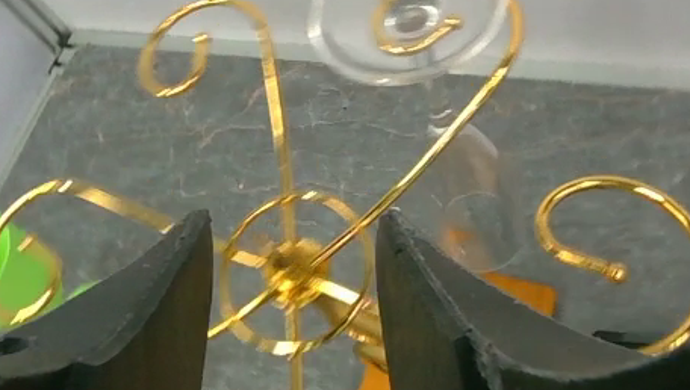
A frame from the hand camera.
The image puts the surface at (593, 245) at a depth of 0.529 m.
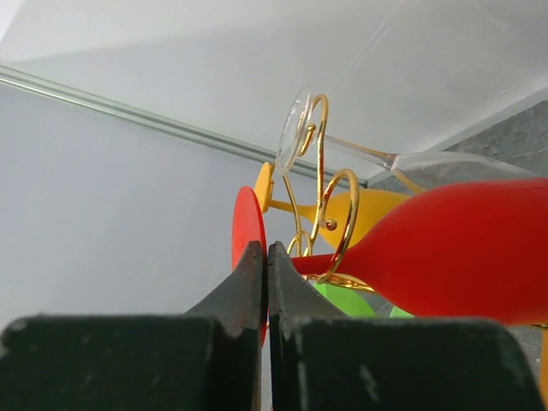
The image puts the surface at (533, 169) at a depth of 0.479 m.
